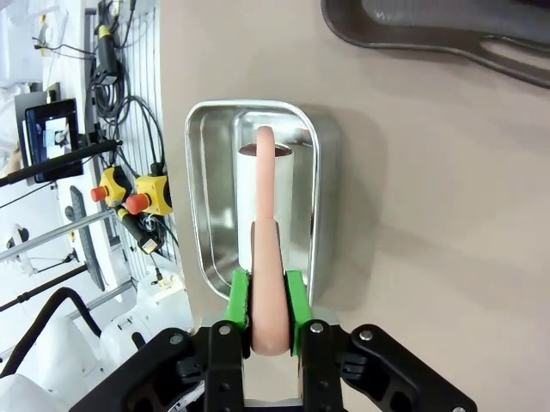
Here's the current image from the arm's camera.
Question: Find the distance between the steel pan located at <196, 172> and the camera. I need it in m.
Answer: 0.27 m

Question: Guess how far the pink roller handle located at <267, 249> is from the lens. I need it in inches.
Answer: 6 in

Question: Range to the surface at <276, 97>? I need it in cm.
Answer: 25 cm

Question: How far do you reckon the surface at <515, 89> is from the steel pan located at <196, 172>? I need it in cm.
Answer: 26 cm

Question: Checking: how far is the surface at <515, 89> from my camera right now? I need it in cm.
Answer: 14 cm

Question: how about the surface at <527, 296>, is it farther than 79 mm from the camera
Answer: yes

